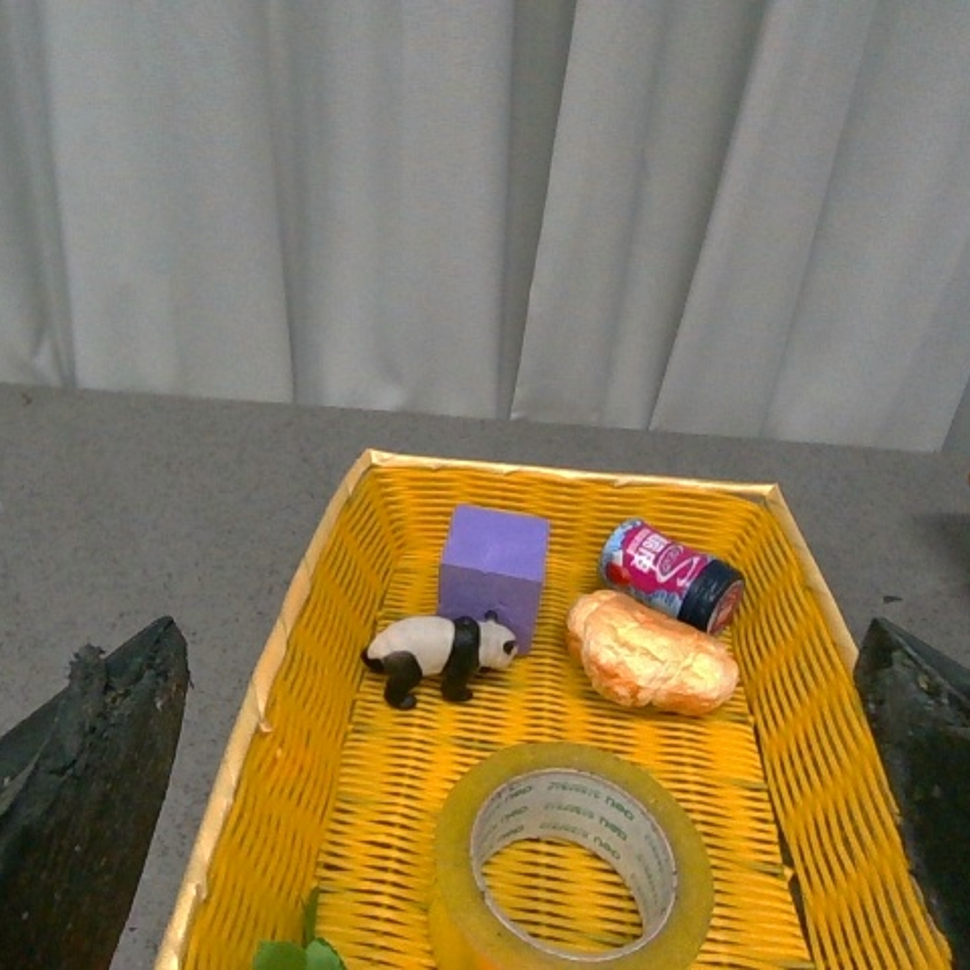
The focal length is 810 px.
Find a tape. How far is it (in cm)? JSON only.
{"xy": [572, 793], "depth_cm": 36.2}
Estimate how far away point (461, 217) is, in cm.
63.8
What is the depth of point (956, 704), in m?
0.082
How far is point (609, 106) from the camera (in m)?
0.577
